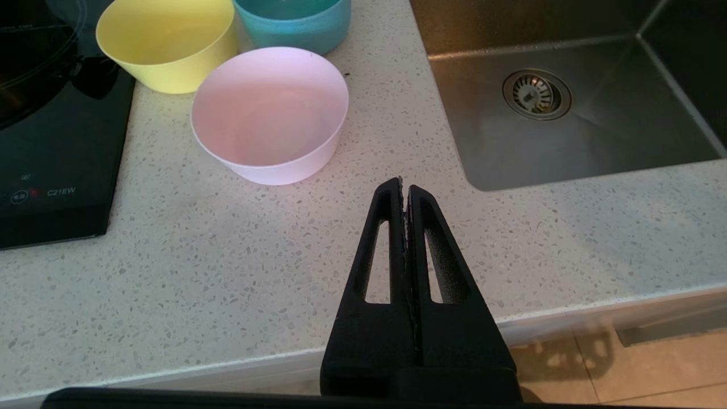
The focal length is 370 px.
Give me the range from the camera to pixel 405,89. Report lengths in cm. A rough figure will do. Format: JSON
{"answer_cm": 35}
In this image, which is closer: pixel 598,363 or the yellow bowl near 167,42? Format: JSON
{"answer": "yellow bowl near 167,42"}
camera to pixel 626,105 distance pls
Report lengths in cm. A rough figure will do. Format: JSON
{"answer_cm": 63}
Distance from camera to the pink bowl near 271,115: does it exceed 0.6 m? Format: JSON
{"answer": false}
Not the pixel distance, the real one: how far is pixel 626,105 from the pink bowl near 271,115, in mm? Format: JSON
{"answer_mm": 628}
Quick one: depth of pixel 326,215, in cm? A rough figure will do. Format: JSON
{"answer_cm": 29}
